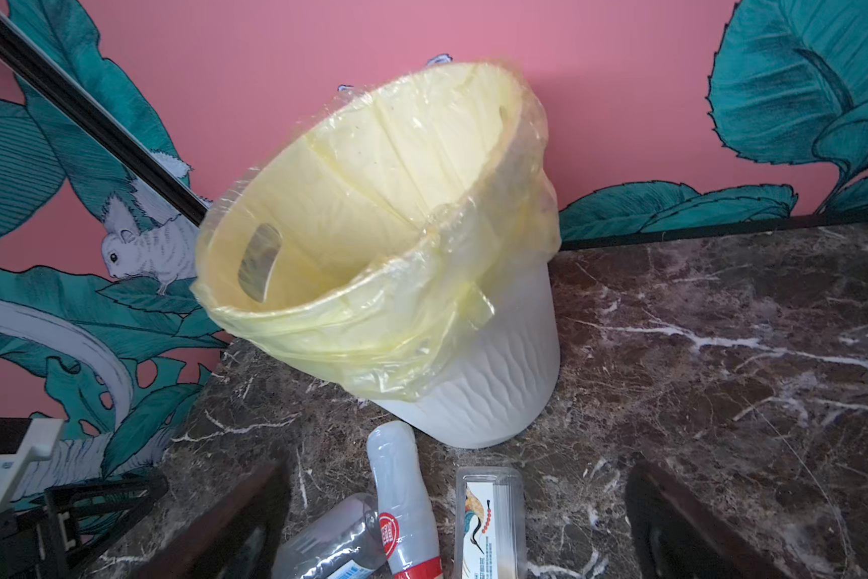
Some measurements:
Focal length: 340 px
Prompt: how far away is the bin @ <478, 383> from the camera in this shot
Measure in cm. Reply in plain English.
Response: I'd estimate 27.7 cm.

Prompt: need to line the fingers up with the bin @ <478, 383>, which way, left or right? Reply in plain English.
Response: My answer: right.

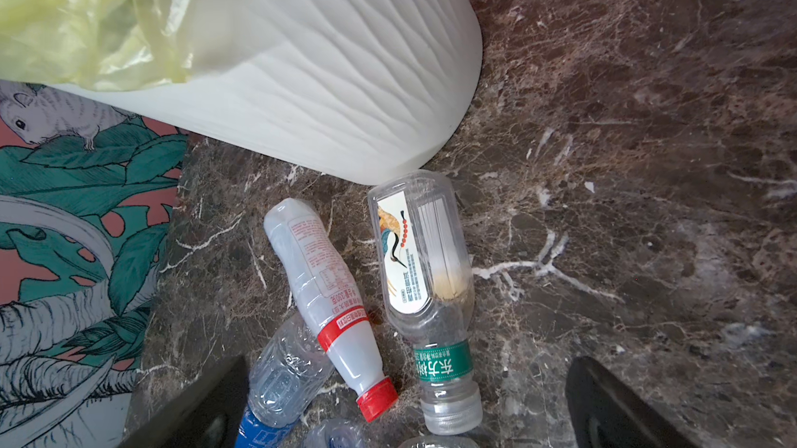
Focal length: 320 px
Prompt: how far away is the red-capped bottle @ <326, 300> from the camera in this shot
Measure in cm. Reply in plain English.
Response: I'd estimate 27.4 cm.

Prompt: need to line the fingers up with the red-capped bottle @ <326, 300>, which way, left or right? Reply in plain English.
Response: My answer: left.

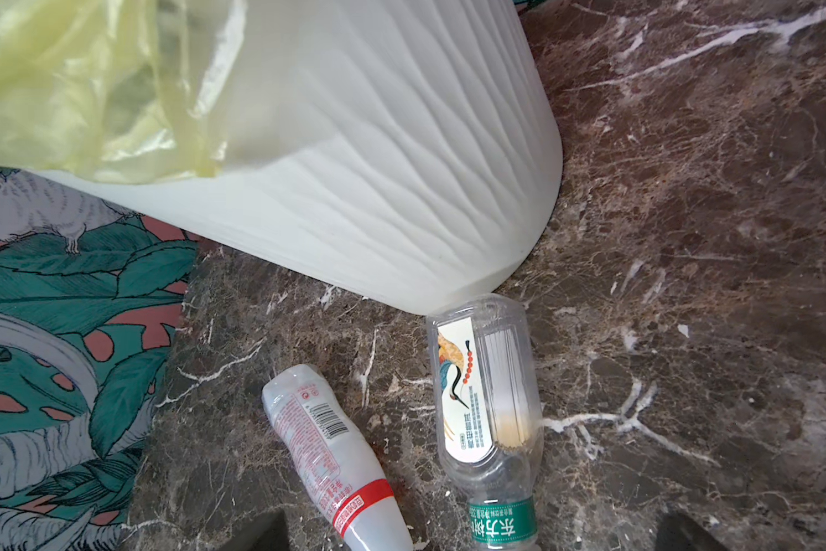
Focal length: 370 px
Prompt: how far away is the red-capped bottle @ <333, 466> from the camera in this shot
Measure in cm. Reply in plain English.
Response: I'd estimate 27.7 cm.

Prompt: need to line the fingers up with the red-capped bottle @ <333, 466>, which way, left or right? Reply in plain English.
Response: My answer: left.

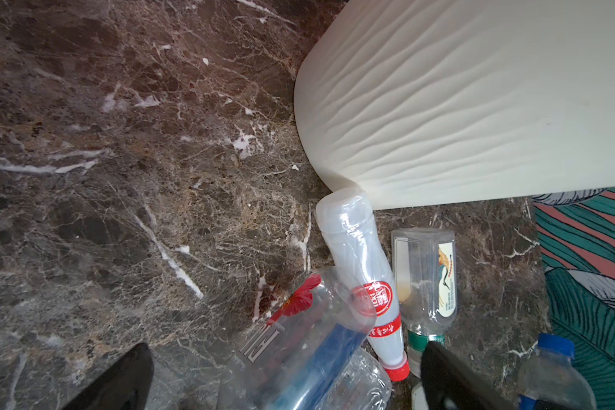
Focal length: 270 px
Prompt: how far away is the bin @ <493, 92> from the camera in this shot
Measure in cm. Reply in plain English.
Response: I'd estimate 15.6 cm.

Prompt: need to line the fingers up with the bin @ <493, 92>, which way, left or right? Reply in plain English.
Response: My answer: right.

